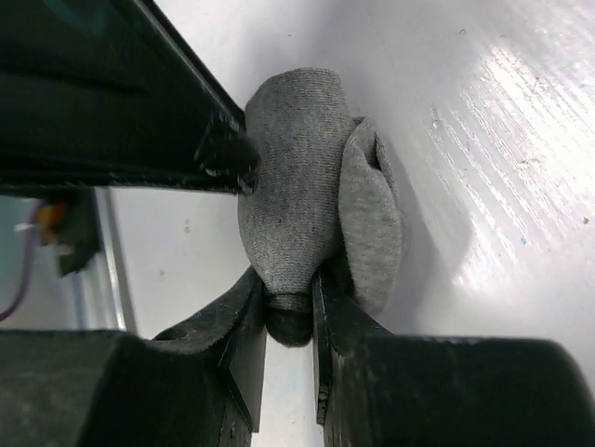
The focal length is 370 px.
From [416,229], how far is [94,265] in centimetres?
28.6

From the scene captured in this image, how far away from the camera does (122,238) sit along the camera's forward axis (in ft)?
0.94

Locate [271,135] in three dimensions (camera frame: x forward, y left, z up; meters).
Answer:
(0.125, 0.011, 0.029)

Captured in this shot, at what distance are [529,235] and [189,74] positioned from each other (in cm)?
11.0

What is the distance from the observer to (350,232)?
0.378 ft

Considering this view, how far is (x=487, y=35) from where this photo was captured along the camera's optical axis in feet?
0.42

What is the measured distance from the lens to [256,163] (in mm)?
101

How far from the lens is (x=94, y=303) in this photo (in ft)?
1.01

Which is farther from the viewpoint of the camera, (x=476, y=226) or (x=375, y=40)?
(x=375, y=40)

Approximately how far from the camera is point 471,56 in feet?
0.43

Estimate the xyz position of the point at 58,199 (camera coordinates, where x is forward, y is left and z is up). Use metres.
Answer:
(0.348, 0.238, 0.021)

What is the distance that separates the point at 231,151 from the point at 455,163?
8.1 centimetres

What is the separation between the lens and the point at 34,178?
3.23 inches

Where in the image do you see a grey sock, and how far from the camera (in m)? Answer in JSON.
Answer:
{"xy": [302, 196], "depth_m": 0.119}

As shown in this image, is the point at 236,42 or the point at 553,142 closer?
the point at 553,142

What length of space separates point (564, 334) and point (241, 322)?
0.311ft

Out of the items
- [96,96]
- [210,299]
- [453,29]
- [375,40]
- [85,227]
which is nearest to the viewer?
[96,96]

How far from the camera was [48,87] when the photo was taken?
0.08 meters
